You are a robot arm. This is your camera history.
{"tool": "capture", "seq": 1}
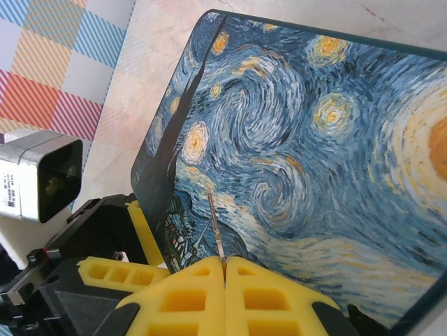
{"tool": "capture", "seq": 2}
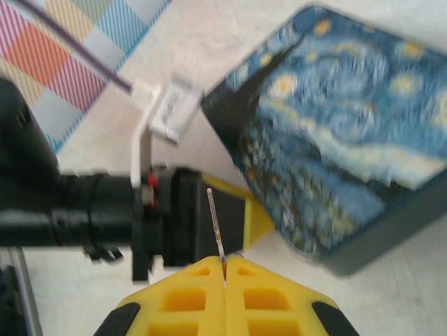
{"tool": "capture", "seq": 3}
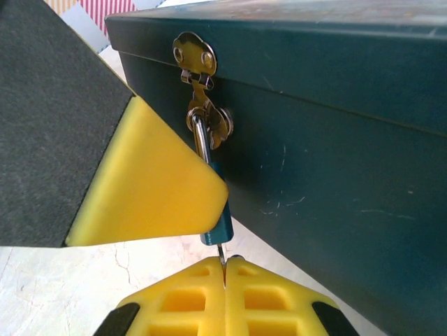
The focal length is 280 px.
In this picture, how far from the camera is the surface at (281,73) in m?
0.064 m

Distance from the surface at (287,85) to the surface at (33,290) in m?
0.270 m

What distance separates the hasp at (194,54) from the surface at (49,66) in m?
0.045 m

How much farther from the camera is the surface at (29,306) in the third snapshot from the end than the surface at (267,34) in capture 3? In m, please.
0.080 m

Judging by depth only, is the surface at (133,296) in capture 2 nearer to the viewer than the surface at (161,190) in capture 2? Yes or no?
yes

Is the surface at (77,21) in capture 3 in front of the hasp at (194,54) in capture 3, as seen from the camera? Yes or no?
no

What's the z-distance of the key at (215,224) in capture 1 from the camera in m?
0.119 m

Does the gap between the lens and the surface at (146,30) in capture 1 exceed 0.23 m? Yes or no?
yes

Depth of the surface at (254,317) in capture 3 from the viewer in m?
0.059 m

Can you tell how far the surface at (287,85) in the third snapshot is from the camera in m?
0.065 m

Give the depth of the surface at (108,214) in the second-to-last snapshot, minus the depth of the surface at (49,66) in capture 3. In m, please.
0.130 m

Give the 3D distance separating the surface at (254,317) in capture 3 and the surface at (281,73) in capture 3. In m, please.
0.055 m

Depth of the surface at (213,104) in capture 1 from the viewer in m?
0.136 m

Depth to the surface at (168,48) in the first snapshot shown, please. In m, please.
0.381 m

